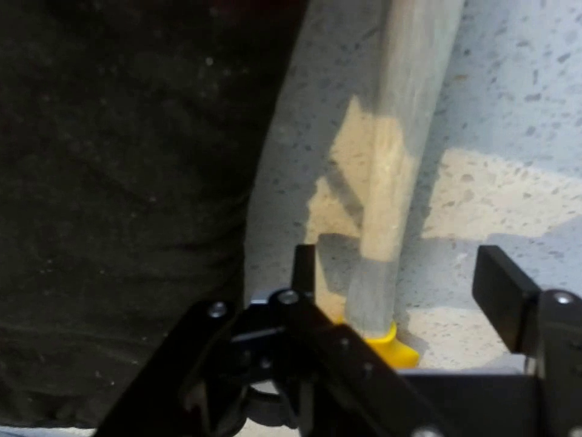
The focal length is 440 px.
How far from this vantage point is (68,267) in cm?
13.0

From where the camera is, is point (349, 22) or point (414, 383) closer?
point (414, 383)

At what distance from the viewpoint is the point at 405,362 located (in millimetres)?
214

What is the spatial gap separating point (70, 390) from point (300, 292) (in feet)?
0.415

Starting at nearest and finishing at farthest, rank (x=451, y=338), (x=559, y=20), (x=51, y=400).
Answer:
(x=559, y=20), (x=51, y=400), (x=451, y=338)

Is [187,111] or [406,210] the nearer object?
[187,111]

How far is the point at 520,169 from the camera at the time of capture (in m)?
0.151

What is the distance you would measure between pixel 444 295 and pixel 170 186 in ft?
0.464

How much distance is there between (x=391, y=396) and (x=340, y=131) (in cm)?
8.9

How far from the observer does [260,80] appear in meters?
0.095

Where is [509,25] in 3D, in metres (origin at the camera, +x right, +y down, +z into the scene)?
(0.060, -0.053, 0.119)

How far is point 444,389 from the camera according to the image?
0.290 ft

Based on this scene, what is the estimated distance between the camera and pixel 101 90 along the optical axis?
0.093 meters

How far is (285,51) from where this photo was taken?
95 mm

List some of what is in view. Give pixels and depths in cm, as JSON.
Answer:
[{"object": "wooden spatula", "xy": [391, 182], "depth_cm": 12.9}, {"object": "wrinkled dark mitt", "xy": [90, 200], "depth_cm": 11.5}]

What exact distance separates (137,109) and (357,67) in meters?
0.065

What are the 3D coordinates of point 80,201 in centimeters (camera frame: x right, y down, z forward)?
(-5.3, -0.4, 11.5)

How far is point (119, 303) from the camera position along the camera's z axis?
137mm
